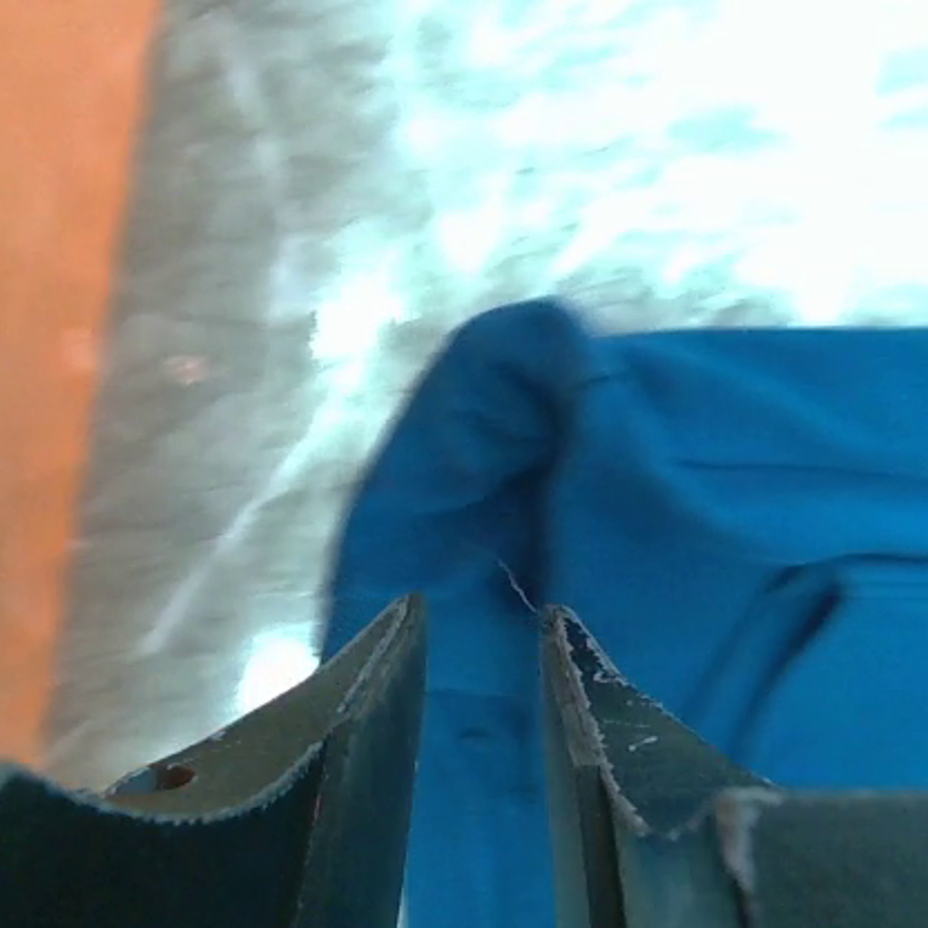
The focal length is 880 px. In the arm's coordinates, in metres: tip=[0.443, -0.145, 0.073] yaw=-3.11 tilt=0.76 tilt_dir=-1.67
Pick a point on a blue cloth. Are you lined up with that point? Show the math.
Blue cloth: pixel (893, 558)
Where the gripper would land if lowered straight down: (463, 562)
Error right in the picture: about 0.101 m
Error up in the picture: about 0.002 m
Picture right, in the arm's axes = (cos(yaw), sin(yaw)) = (cos(-3.11), sin(-3.11)) = (-1.000, -0.032)
Picture up, in the arm's axes = (-sin(yaw), cos(yaw)) = (0.032, -1.000)
Move = error right * picture right + error up * picture up = 0.101 * (-1.000, -0.032) + 0.002 * (0.032, -1.000) = (-0.101, -0.005) m
New position = tip + move = (0.443, -0.145) + (-0.101, -0.005) = (0.342, -0.150) m
Length of the move = sqrt((-0.101)^2 + (-0.005)^2) = 0.101 m
Lined up (within 0.02 m)? 0.101 >= 0.02, so no
